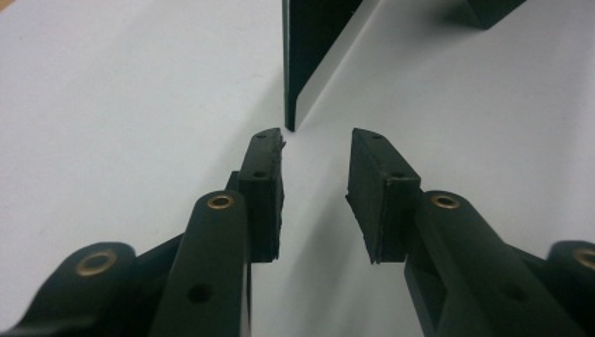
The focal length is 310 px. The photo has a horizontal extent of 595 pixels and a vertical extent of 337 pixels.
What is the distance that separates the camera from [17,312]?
0.417 ft

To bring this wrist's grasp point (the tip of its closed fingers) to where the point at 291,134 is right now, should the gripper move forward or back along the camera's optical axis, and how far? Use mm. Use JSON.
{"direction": "forward", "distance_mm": 45}

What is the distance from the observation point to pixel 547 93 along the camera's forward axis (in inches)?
5.50

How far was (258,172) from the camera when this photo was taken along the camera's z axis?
0.272ft

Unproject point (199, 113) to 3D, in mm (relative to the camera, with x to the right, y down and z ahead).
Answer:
(-55, -31, 170)

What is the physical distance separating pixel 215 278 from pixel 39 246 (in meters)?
0.143

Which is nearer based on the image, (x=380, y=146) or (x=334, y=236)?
(x=380, y=146)

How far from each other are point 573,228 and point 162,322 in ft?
0.455

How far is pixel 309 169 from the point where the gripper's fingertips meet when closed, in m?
0.034

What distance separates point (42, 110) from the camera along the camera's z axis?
19.5 centimetres

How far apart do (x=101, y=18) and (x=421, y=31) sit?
23.5 cm

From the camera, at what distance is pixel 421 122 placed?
0.470ft

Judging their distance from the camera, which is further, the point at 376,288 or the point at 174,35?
the point at 174,35

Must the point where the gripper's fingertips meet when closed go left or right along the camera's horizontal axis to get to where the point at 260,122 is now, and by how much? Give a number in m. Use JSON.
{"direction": "left", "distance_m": 0.024}

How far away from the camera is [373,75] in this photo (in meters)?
0.162

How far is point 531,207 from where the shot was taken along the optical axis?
0.117 metres

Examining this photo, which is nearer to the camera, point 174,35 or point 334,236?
point 334,236

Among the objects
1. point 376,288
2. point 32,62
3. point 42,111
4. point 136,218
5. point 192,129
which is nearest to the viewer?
point 376,288

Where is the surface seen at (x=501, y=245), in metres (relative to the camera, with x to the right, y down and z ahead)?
(0.041, 0.015, 0.061)

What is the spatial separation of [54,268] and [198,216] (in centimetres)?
11.7

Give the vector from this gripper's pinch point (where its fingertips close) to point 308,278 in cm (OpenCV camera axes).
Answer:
(-0.1, 4.7, 1.1)

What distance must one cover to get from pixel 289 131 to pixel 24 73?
0.209m

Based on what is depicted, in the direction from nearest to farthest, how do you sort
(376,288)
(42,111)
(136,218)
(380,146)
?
(380,146) → (376,288) → (136,218) → (42,111)

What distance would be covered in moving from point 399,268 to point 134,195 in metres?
0.127

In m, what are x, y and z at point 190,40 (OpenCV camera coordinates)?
(-0.072, -0.087, 0.204)

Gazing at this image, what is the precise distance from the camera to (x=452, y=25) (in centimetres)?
16.9

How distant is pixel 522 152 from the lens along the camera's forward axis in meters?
0.128
